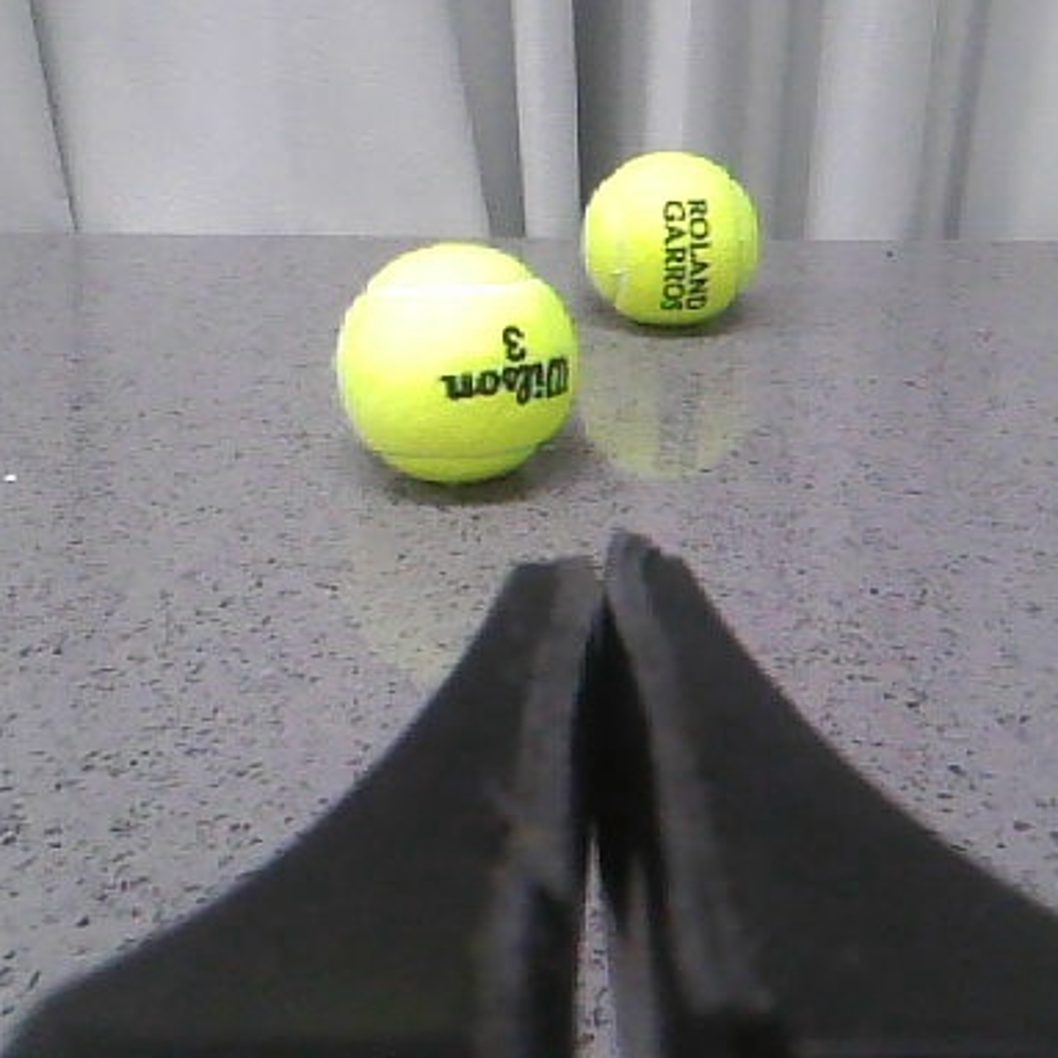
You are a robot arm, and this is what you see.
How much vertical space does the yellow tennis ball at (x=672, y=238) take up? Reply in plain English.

The yellow tennis ball at (x=672, y=238) stands 6 cm high.

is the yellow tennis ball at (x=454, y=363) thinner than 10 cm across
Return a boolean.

True

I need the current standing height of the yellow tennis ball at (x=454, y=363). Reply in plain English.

The yellow tennis ball at (x=454, y=363) rises 6 cm from the countertop.

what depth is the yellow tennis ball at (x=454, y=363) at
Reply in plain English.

The depth of the yellow tennis ball at (x=454, y=363) is 35 cm.

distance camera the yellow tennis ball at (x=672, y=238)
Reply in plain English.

The yellow tennis ball at (x=672, y=238) is at a depth of 49 cm.

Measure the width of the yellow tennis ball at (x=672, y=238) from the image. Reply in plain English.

Width-wise, the yellow tennis ball at (x=672, y=238) comes in at 7 cm.

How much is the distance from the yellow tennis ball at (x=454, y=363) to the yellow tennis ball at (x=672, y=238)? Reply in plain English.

Measured point to point, the yellow tennis ball at (x=454, y=363) and the yellow tennis ball at (x=672, y=238) are 16 cm apart.

